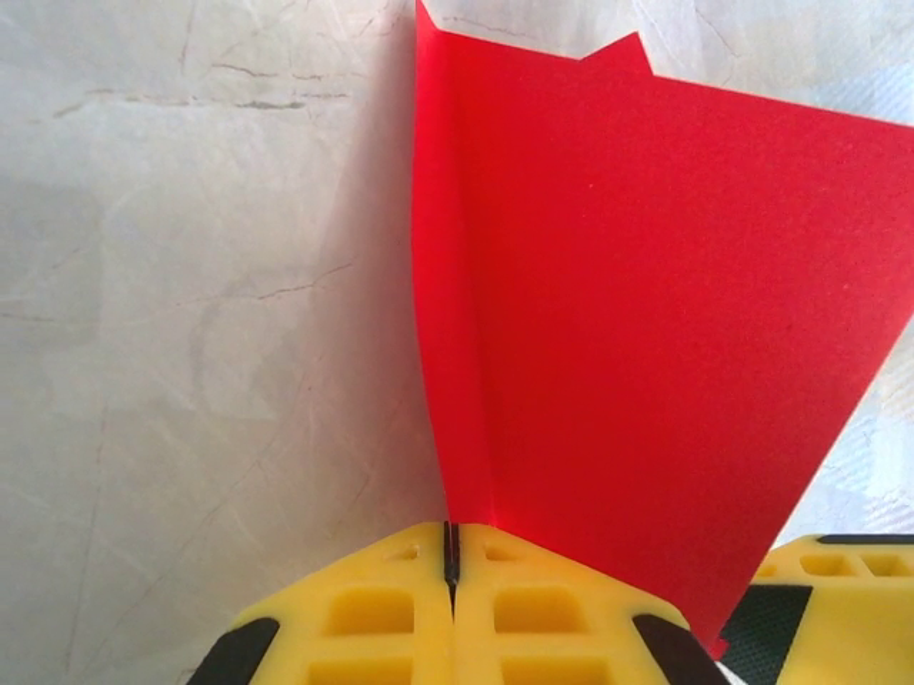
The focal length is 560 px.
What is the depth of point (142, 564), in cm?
7.7
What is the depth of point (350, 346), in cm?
9.4
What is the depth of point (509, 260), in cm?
10.3
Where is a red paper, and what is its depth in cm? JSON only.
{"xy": [664, 267], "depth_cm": 9.9}
